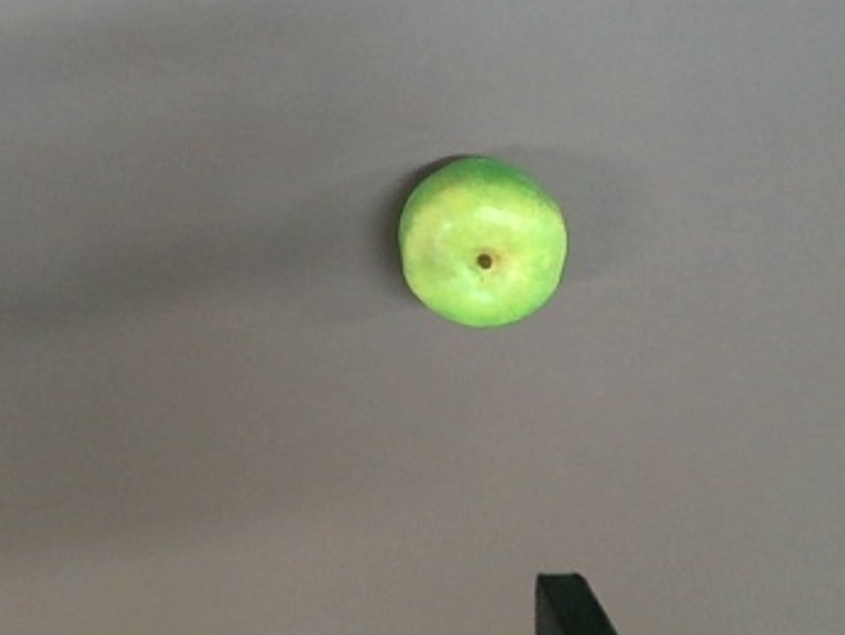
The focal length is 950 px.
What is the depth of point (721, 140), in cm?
49.0
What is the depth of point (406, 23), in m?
0.47
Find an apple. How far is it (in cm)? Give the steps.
Pixel: (484, 243)
Endpoints: (403, 205), (558, 282)
Apparent span = √((558 − 403)² + (282 − 205)²) = 173 px
Actual span ≈ 8.3 cm
Distance = focal length × actual span / apparent span = 950 × 8.3 / 173 = 45.6 cm
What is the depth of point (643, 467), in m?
0.56
